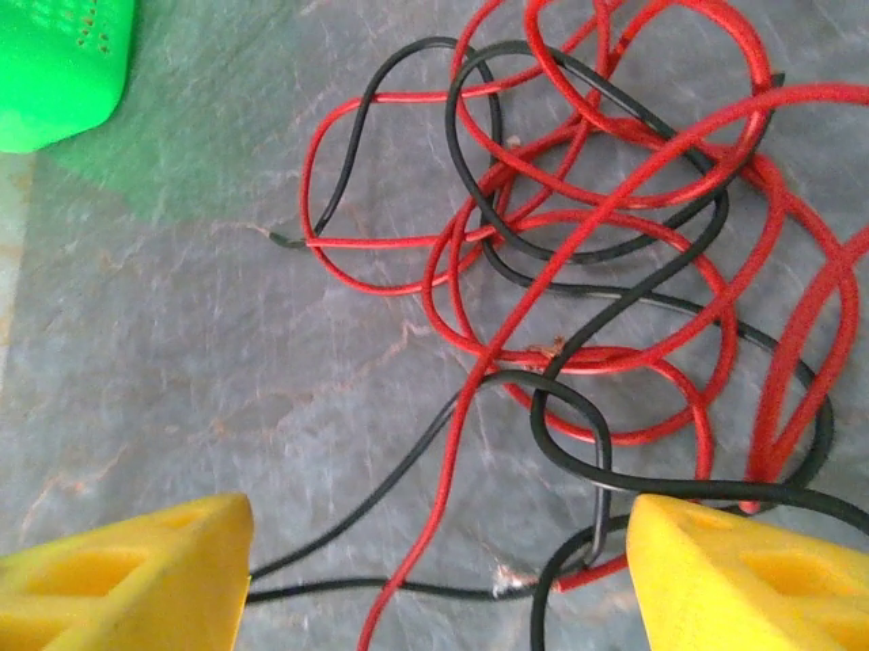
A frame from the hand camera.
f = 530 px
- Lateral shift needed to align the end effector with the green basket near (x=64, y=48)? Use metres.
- Left: 0.223 meters.
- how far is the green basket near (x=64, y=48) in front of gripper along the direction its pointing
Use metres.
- 0.282 meters.
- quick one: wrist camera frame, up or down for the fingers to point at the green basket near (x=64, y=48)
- Up.
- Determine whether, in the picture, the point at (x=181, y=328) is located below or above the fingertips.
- Above.
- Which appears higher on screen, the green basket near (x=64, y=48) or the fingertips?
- The green basket near (x=64, y=48).
